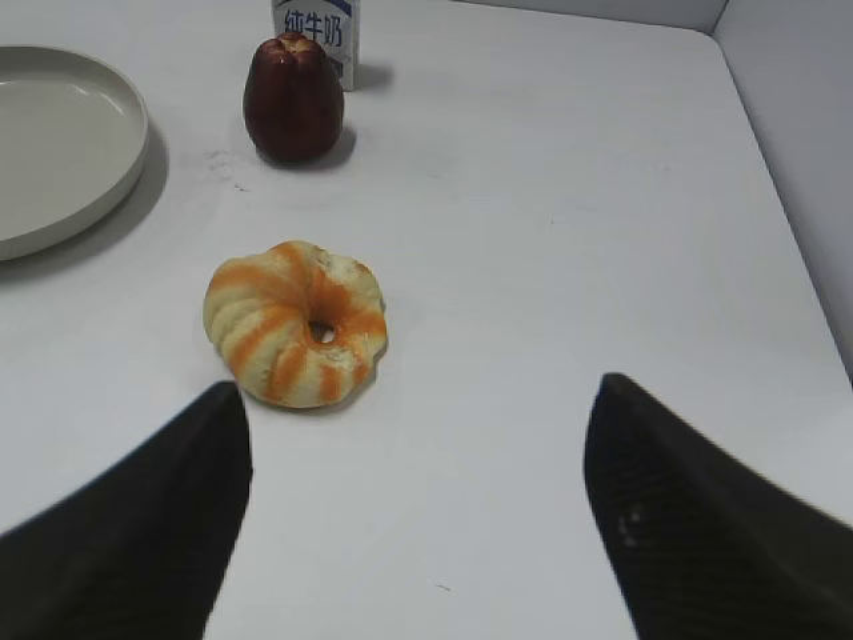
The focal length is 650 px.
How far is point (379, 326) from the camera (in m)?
0.379
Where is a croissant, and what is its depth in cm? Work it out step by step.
Location: (296, 342)
Endpoints: (218, 353), (383, 300)
Span in pixels = √((383 − 218)² + (353 − 300)²) = 173 px
Real span ≈ 9.7 cm
Depth = focal length × real span / span in pixels = 650 × 9.7 / 173 = 36.4 cm
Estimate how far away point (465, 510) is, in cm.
33.0
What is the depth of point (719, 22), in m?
0.647
